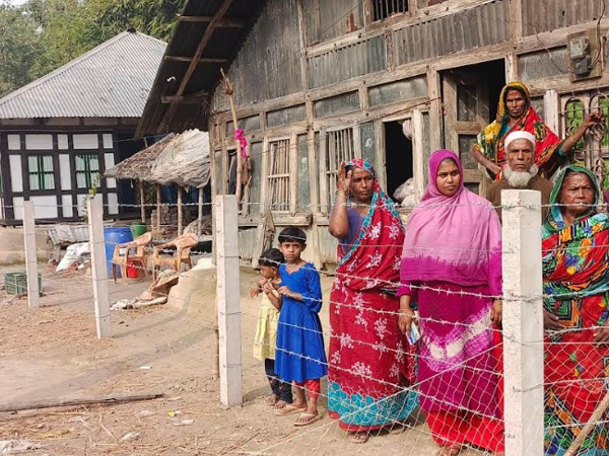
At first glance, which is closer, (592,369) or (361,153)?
(592,369)

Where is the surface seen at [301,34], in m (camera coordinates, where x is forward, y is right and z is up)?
(10.01, -0.03, 2.64)

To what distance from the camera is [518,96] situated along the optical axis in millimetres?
5794

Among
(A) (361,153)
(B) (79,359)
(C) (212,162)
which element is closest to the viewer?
(B) (79,359)

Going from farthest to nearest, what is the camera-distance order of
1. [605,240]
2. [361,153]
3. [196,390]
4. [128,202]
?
[128,202], [361,153], [196,390], [605,240]

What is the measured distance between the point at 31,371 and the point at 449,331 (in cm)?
471

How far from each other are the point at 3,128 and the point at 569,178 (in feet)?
60.3

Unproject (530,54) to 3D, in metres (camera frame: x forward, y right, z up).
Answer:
(6.72, 2.08, 1.61)

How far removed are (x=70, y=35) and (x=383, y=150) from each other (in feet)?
91.9

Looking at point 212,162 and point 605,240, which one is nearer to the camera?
point 605,240

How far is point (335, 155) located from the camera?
9.54m

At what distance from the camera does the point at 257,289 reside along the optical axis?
17.3 feet

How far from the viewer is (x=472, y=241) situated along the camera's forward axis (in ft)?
13.0

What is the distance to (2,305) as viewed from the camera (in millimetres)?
11501

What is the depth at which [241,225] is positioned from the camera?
11582 mm

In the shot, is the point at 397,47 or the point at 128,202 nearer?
the point at 397,47

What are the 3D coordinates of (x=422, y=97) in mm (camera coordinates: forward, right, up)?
(8056, 1304, 1438)

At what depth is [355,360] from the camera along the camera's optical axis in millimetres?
4608

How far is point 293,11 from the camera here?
33.3 feet

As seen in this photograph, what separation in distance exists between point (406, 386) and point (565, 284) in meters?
1.33

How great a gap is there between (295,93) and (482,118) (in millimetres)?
3099

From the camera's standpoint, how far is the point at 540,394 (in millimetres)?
3047

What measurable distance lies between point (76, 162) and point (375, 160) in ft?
44.9
